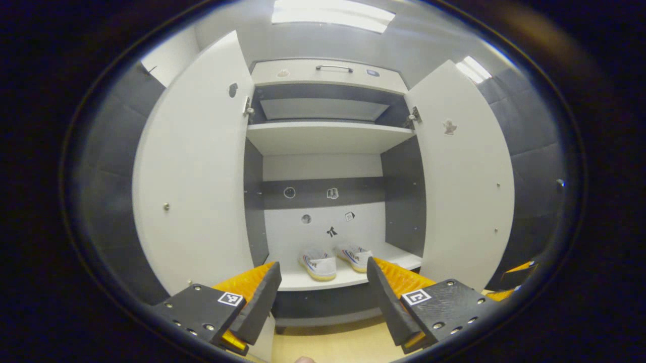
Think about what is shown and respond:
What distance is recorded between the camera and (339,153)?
0.686 metres

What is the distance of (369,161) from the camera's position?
71.2cm

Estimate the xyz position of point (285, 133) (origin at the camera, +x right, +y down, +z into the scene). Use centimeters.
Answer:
(-10.8, -16.4, 43.9)

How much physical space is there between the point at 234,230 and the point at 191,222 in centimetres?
14.5

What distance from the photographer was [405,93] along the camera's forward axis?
42.7 centimetres

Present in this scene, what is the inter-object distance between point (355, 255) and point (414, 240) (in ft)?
0.768

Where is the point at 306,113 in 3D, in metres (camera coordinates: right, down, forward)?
(-0.068, -0.325, 0.606)

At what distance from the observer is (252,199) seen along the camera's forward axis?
480mm

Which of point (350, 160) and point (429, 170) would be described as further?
point (350, 160)

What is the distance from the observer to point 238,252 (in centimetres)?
27.7

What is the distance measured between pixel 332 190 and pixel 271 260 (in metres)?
0.419

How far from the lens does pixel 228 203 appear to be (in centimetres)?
26.7

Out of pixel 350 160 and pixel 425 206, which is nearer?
pixel 425 206

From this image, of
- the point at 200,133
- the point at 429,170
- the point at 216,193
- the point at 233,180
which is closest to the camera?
the point at 200,133

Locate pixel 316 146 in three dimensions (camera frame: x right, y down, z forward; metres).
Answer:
(-0.026, -0.153, 0.584)

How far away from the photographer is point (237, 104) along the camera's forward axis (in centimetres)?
28.4

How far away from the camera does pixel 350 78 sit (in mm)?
395

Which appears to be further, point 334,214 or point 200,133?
point 334,214

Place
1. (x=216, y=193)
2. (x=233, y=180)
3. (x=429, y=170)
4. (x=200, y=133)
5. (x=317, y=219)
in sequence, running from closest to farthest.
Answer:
1. (x=200, y=133)
2. (x=216, y=193)
3. (x=233, y=180)
4. (x=429, y=170)
5. (x=317, y=219)

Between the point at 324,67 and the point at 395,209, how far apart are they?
0.661 metres

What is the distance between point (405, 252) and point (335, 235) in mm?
311

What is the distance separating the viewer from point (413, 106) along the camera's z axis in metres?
0.418

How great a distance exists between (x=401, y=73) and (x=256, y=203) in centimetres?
79.6
